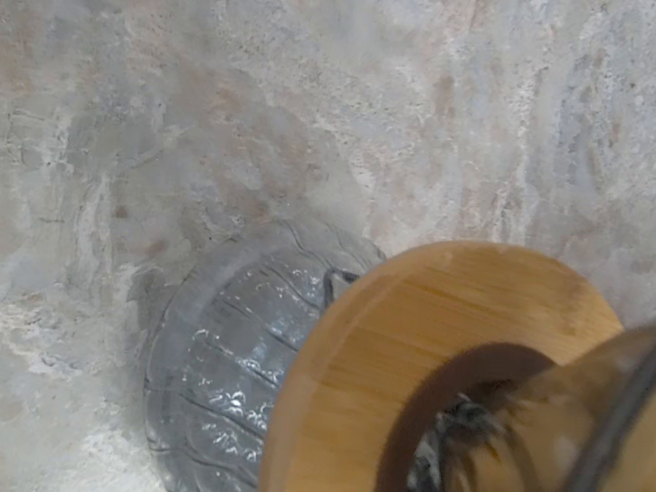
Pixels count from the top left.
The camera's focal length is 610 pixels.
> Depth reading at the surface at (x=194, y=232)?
Its depth is about 0.218m.
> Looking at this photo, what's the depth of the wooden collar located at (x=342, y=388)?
0.126m or so.
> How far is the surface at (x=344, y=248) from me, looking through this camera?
0.251m.
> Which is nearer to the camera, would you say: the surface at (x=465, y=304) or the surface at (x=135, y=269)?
Pretty sure it's the surface at (x=465, y=304).
